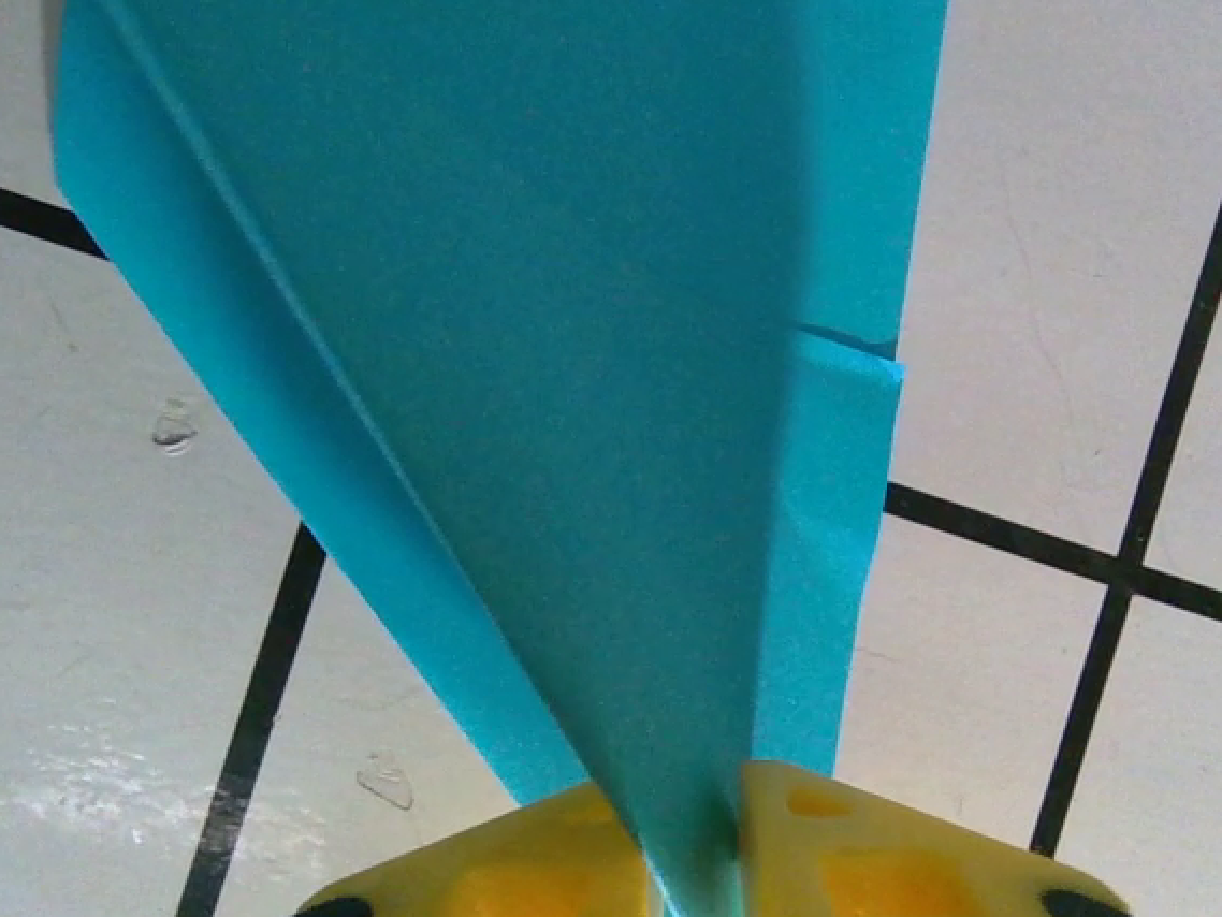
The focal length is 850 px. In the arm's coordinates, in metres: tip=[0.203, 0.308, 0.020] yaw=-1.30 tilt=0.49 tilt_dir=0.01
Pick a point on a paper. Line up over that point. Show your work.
Paper: pixel (555, 340)
Going straight down, the gripper lands at: (685, 779)
Error right in the image ≈ -0.014 m
Error up in the image ≈ 0.053 m
Image right, in the arm's axes = (cos(yaw), sin(yaw)) = (cos(-1.30), sin(-1.30)) = (0.267, -0.964)
Image up, in the arm's axes = (-sin(yaw), cos(yaw)) = (0.964, 0.267)
Move = error right × image right + error up × image up = -0.014 × (0.267, -0.964) + 0.053 × (0.964, 0.267) = (0.047, 0.028) m
New position = tip + move = (0.203, 0.308) + (0.047, 0.028) = (0.250, 0.336) m
Length of the move = √(0.047² + 0.028²) = 0.055 m
Lined up already (within 0.02 m)? 0.055 ≥ 0.02, so no
